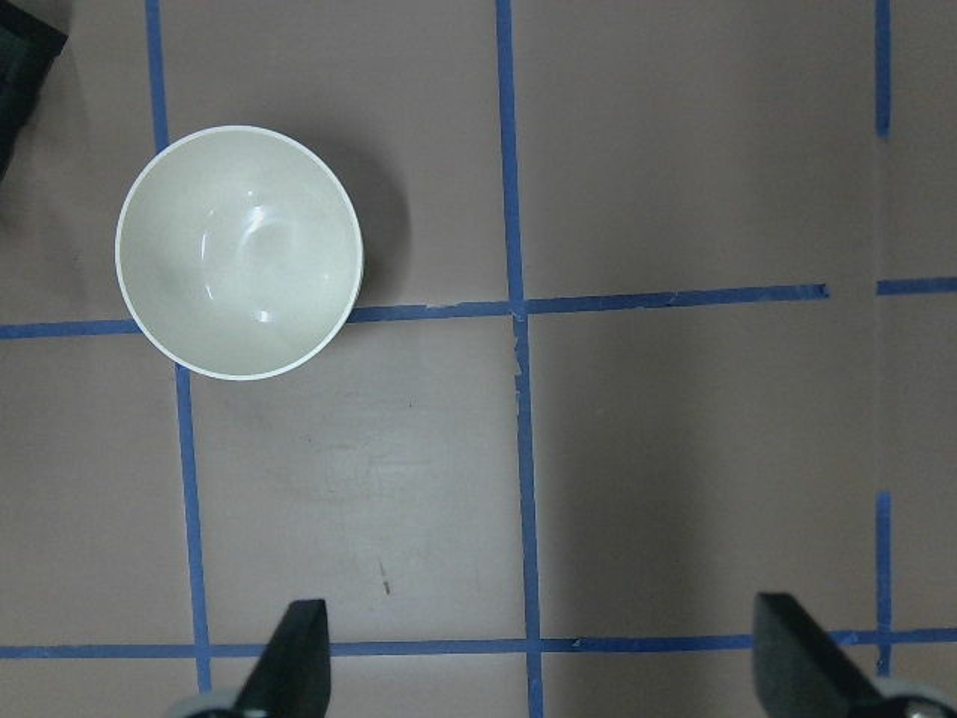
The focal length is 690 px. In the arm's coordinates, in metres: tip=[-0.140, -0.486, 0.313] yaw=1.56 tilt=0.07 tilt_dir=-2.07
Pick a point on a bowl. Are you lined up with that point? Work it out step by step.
Bowl: pixel (239, 252)
Going straight down, the gripper lands at: (530, 411)
Offset right in the image ≈ -0.198 m
Offset up in the image ≈ 0.111 m
Image right, in the arm's axes = (cos(yaw), sin(yaw)) = (cos(1.56), sin(1.56)) = (0.011, 1.000)
Image up, in the arm's axes = (-sin(yaw), cos(yaw)) = (-1.000, 0.011)
Move = offset right × image right + offset up × image up = -0.198 × (0.011, 1.000) + 0.111 × (-1.000, 0.011) = (-0.113, -0.197) m
Goal = tip + move = (-0.140, -0.486) + (-0.113, -0.197) = (-0.253, -0.683) m
Distance to move = √((-0.113)² + (-0.197)²) = 0.227 m
Lined up (within 0.02 m)? 0.227 ≥ 0.02, so no
